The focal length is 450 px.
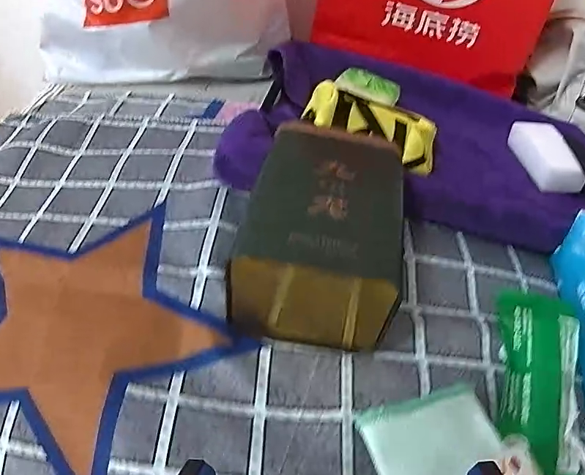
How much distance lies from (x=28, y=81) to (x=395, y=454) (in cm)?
70.6

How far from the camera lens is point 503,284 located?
0.935 feet

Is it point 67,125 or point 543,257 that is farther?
point 67,125

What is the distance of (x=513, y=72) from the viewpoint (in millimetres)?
428

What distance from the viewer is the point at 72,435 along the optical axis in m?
0.181

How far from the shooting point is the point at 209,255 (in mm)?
266

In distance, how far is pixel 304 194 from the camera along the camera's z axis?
8.82 inches

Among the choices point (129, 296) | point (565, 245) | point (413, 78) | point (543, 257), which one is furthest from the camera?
point (413, 78)

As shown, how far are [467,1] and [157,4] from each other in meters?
0.284

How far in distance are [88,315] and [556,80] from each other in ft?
1.682

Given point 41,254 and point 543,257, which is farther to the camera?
point 543,257

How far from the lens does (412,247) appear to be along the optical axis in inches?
11.66

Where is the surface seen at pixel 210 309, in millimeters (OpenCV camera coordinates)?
(-45, 38, 241)

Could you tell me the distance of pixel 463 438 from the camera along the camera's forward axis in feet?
0.612

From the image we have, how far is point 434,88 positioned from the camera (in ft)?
1.441

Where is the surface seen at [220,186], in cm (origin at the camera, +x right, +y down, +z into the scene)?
(-5.0, -3.6, 31.0)

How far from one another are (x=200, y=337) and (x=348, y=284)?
0.085 meters
